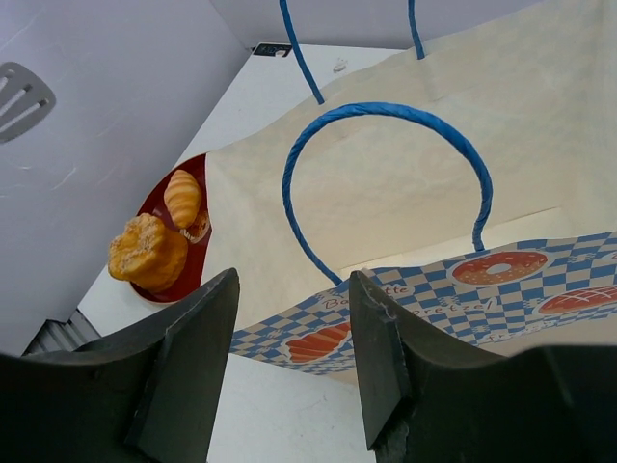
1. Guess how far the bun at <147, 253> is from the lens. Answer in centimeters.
Maybe 60.0 cm.
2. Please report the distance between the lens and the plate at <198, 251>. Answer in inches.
Somewhere near 26.0 in.
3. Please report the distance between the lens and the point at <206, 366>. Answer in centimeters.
That's 10.6 cm.
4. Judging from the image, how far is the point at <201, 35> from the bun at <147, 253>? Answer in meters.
It's about 0.512 m.
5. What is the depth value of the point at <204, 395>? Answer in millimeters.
Close to 104 mm.
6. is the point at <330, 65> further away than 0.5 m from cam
Yes
